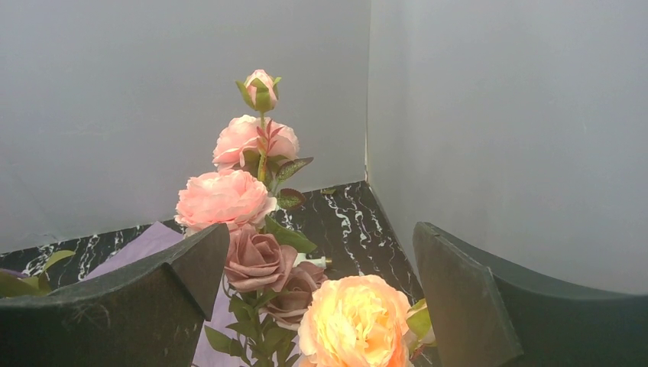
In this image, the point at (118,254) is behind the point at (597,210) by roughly 21.5 in.
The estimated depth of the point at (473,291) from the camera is 3.6 in.
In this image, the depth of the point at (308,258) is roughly 29.6 in.
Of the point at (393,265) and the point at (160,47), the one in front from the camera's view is the point at (160,47).
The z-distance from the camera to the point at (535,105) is 11.1 in.
